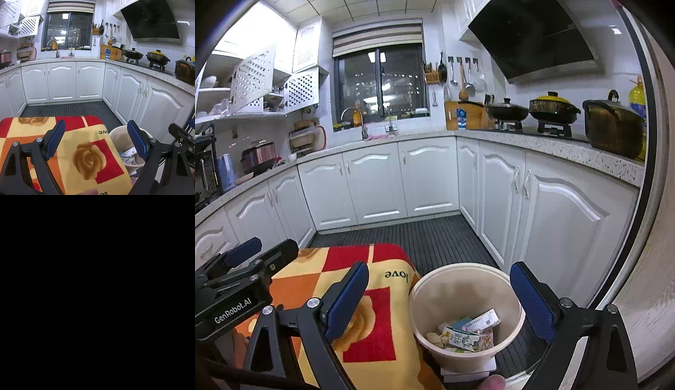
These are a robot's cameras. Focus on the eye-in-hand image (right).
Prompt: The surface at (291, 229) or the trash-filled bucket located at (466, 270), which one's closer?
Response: the trash-filled bucket located at (466, 270)

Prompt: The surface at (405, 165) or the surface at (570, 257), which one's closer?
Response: the surface at (570, 257)

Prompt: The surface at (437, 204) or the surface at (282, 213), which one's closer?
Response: the surface at (282, 213)

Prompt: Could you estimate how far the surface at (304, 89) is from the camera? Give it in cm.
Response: approximately 110.8 cm

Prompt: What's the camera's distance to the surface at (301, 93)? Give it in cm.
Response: approximately 111.6 cm

